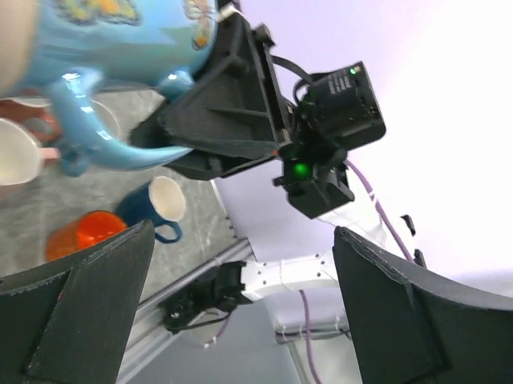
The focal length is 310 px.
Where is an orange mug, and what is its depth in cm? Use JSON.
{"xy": [97, 226], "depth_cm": 47.3}
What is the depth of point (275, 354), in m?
0.875
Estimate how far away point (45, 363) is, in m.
0.076
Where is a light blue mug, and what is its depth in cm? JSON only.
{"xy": [70, 50], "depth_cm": 11.2}
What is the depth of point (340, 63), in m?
0.750
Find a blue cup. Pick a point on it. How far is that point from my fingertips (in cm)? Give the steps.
Where the fingertips would meet: at (242, 231), depth ≈ 14.9 cm
Blue cup: at (157, 200), depth ≈ 55.0 cm
Forward = object depth − fingertip depth = 55.0 − 14.9 = 40.1 cm
Right of the fingertips ≈ -16.6 cm
Down from the fingertips ≈ -0.6 cm
Straight-line distance = √(forward² + right² + down²) = √(40.1² + (-16.6)² + (-0.6)²) = 43.4 cm
